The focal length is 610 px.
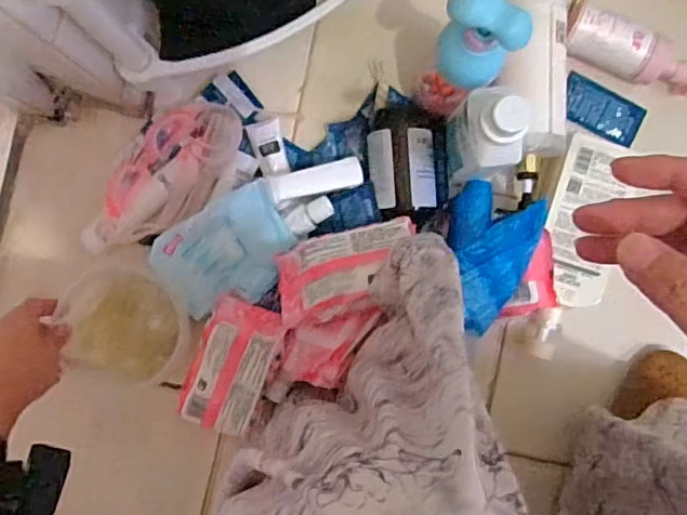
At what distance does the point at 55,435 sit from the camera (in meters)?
0.72

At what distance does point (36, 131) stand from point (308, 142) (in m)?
0.32

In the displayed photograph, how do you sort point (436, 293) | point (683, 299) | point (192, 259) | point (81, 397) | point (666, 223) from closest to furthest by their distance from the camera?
point (683, 299) < point (666, 223) < point (436, 293) < point (192, 259) < point (81, 397)

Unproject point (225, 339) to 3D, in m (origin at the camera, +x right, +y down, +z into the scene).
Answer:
(-0.124, 0.086, 0.651)

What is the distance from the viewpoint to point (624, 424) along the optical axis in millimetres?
623

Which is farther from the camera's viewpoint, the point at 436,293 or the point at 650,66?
the point at 650,66

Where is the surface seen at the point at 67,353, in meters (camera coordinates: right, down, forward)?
(-0.296, 0.103, 0.667)

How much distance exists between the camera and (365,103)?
0.73 metres

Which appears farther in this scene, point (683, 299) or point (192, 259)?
point (192, 259)

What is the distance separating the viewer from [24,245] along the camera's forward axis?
732 millimetres

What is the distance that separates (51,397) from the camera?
0.72 meters

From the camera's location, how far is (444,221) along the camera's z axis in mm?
702

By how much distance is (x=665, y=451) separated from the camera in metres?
0.55

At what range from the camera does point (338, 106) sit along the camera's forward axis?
2.418ft

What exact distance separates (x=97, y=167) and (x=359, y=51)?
1.130 feet

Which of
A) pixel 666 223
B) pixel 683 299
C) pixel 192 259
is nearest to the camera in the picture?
pixel 683 299

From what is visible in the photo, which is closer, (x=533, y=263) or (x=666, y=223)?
(x=666, y=223)

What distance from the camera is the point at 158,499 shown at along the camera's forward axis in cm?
73.9

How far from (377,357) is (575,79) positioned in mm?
448

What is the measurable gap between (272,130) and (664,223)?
20.86 inches

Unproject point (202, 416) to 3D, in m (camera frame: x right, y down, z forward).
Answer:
(-0.153, 0.173, 0.674)

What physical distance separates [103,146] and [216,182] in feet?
0.49

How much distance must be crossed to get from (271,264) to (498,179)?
0.30 m
